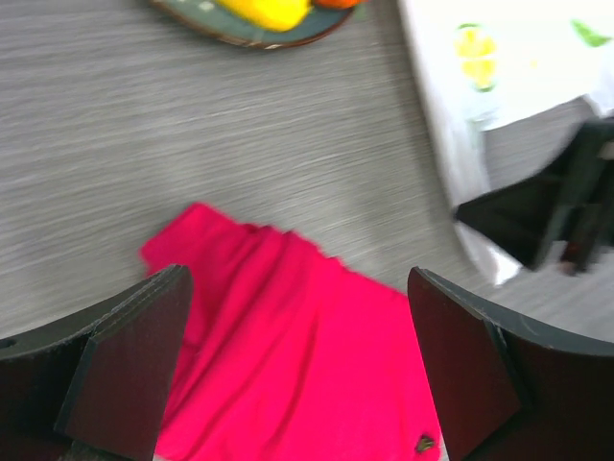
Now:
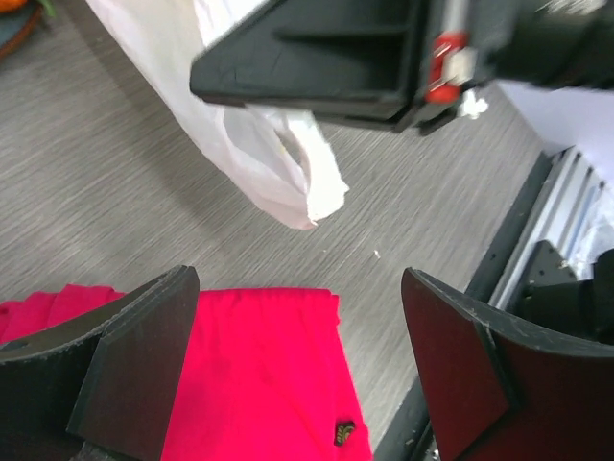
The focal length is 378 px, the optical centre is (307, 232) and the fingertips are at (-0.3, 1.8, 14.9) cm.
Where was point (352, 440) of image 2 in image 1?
[428, 454]
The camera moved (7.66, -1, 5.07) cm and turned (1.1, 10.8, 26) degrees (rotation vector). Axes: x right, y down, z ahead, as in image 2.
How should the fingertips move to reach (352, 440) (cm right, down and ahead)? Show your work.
In image 1: (428, 454)
Lens distortion: small
With the camera's turn undone = (428, 454) rotated by (-1.1, -10.8, -26) degrees = (437, 393)
Parallax in x = 437 - 352 = 85 px
Pixels from centre = 437 - 307 = 130 px
Depth = (focal length * move right - pixels from centre * move ahead) / parallax = (378 * 7.66 - 130 * 5.07) / 85 = (2895.48 - 659.1) / 85 = 2236.38 / 85 = 26.3 cm
Right of the camera = (x - centre x) * depth / focal length = (352 - 307) * 26.3 / 378 = 3.1 cm
Down from the camera = (y - centre y) * depth / focal length = (440 - 232) * 26.3 / 378 = 14.5 cm
Offset = (right, down, depth) - fingertips = (3.1, 14.5, 26.3) - (-0.3, 1.8, 14.9) = (3.4, 12.7, 11.4) cm
Between the fingers? no
